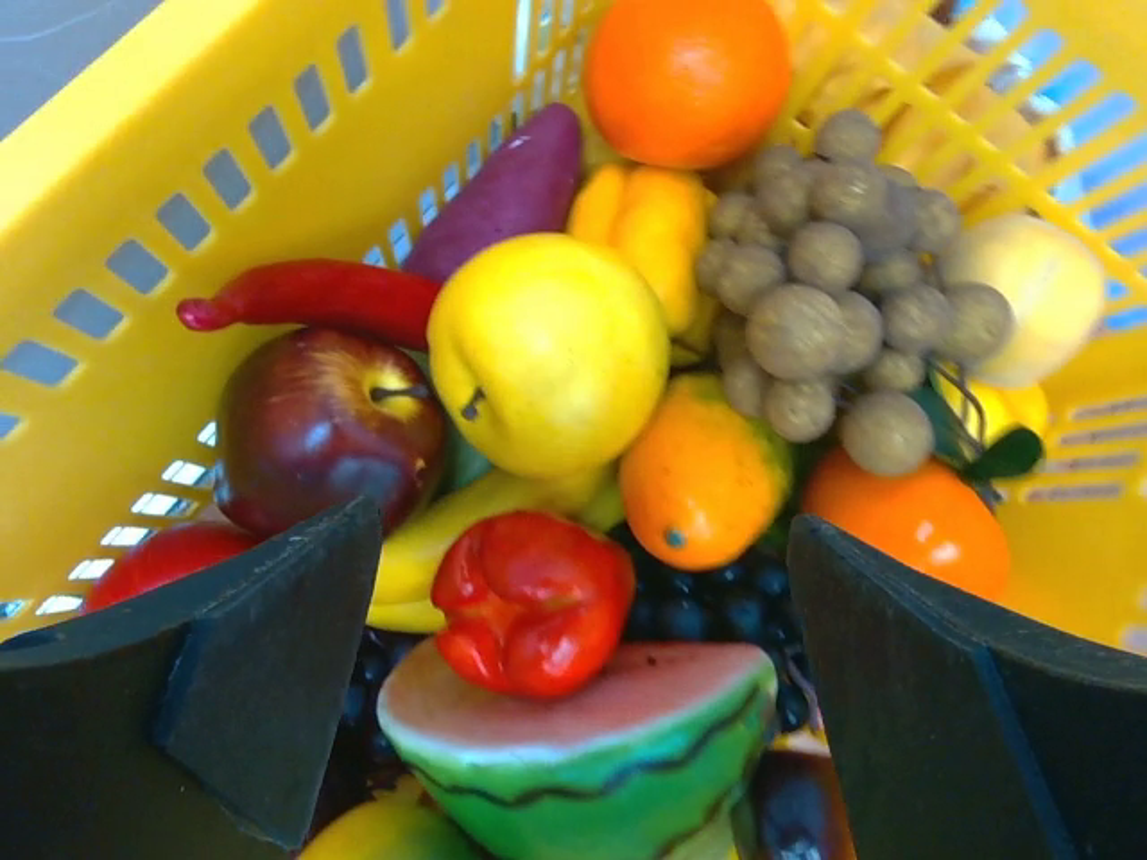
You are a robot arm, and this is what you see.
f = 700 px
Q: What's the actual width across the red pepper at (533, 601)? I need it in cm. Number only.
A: 6.0
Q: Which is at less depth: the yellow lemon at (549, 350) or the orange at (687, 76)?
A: yellow lemon
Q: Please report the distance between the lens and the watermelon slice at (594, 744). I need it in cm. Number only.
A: 19.8
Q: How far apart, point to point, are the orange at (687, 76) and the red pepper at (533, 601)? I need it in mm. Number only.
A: 182
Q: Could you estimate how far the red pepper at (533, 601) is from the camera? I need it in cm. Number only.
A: 20.9
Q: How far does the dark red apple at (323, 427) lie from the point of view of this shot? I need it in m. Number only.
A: 0.216
